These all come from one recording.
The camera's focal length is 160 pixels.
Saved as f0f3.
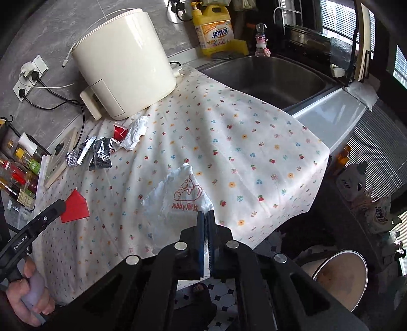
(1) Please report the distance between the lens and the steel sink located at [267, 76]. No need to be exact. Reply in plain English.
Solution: The camera is 458 mm from the steel sink located at [267, 76].
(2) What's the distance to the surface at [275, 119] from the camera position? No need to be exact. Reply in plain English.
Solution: Around 225 mm.
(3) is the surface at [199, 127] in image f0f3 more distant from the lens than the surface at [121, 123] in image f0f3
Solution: No
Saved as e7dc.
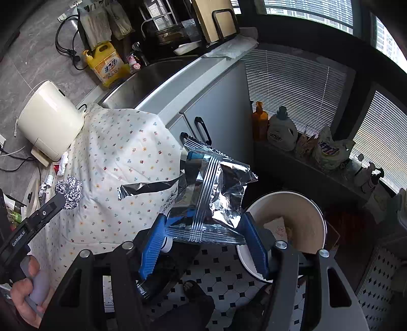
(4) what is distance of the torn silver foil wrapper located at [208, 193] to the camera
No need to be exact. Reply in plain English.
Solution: That's 106 mm.
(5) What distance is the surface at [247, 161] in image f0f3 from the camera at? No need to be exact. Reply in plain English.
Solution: It's roughly 206 mm from the lens.
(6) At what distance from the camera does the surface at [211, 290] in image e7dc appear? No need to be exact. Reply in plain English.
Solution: Roughly 853 mm from the viewpoint.
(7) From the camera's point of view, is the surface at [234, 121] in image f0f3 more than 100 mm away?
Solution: Yes
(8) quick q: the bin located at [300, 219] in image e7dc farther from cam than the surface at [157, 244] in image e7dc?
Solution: Yes
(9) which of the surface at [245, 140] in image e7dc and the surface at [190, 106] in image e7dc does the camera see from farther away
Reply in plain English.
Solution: The surface at [245, 140] in image e7dc lies farther out.
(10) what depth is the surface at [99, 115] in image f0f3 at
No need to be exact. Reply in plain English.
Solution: It's 376 mm away.
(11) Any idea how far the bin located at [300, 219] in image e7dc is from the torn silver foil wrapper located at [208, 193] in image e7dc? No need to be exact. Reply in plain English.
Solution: Around 448 mm, point to point.
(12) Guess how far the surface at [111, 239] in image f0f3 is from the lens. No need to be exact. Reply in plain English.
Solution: 196 mm, roughly.
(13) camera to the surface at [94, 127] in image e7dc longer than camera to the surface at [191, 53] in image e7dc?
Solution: No
